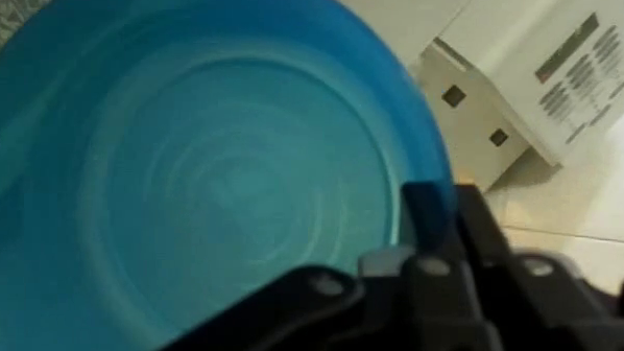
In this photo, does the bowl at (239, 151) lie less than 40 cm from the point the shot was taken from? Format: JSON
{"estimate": true}

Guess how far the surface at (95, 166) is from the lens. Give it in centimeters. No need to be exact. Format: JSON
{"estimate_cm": 18}

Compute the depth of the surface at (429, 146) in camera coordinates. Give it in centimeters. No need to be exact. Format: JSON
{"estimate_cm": 16}

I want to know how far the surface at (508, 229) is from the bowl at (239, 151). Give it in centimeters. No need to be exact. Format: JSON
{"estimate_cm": 41}

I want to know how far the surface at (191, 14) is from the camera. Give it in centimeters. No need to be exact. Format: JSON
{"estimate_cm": 16}

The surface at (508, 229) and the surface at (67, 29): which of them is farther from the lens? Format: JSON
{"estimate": "surface at (508, 229)"}

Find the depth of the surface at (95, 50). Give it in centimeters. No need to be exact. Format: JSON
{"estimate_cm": 17}

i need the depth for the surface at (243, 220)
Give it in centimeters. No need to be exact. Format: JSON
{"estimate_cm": 18}

